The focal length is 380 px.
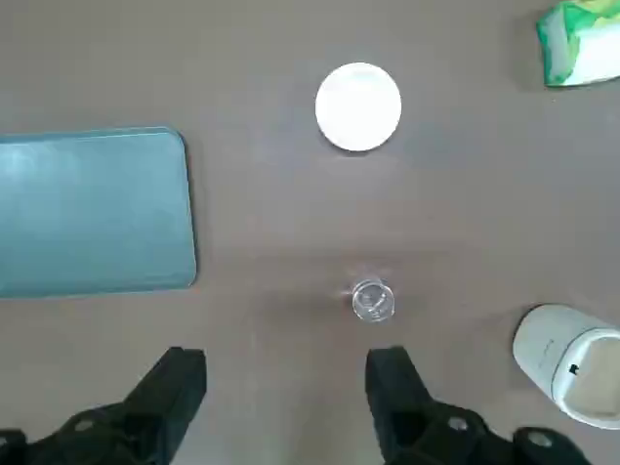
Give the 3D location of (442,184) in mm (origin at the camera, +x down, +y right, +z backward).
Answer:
(-75, 206, -583)

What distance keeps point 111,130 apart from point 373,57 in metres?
0.41

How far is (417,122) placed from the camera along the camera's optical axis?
57.0 centimetres

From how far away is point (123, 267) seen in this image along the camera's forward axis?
594 mm

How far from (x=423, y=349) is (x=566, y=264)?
10.57 inches

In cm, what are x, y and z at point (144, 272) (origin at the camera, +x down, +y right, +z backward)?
(6.2, -26.0, -59.5)

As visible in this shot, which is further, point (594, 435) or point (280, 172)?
point (594, 435)

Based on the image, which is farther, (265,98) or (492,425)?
(492,425)

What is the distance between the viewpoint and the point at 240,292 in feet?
1.99

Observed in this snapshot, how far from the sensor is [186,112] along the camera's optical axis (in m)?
0.57

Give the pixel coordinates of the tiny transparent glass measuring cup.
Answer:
(373, 300)

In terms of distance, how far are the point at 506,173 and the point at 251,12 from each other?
17.81 inches

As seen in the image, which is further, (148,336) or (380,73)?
(148,336)

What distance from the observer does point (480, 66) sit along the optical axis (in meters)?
0.56

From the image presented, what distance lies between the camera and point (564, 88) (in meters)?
0.56

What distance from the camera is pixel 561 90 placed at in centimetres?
56.3

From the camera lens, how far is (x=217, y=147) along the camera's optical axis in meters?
0.57

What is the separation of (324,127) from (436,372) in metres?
0.44
